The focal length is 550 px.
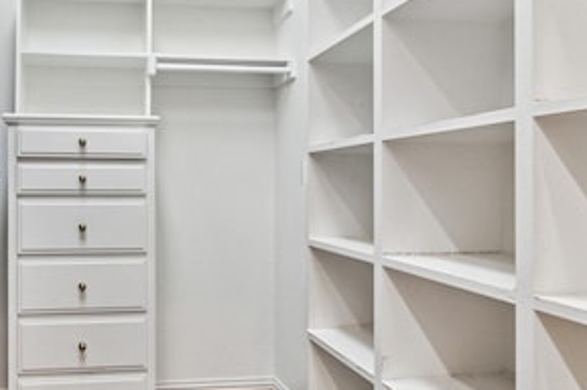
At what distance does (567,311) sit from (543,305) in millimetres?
34

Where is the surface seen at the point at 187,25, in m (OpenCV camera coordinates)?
(-0.51, -0.79, 2.49)

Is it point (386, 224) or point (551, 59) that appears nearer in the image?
point (551, 59)

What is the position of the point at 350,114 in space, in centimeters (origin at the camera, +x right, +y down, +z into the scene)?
(14, -23, 161)

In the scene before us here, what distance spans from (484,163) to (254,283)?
1.56m

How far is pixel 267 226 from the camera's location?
264cm

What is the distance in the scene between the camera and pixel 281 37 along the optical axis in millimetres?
2551

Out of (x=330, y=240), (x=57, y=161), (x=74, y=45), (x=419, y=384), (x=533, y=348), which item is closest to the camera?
(x=533, y=348)

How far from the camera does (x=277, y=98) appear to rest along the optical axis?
8.62ft

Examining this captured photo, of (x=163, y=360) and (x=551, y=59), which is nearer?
(x=551, y=59)

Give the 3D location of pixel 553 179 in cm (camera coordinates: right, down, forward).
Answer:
(34, -2, 82)

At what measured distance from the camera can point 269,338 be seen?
2.65 meters

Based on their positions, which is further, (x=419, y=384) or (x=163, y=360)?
(x=163, y=360)

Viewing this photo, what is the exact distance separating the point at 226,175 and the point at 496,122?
1799 millimetres

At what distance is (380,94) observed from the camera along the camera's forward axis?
3.96ft

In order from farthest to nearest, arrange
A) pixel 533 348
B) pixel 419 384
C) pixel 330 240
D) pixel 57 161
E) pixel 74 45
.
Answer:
pixel 74 45 > pixel 57 161 > pixel 330 240 > pixel 419 384 > pixel 533 348

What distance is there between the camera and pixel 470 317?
126cm

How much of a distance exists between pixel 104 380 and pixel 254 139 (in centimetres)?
128

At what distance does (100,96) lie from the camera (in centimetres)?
236

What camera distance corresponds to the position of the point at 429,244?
1.23 metres

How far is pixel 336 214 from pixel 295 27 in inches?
43.8

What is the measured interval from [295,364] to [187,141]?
3.63 ft

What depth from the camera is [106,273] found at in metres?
1.99
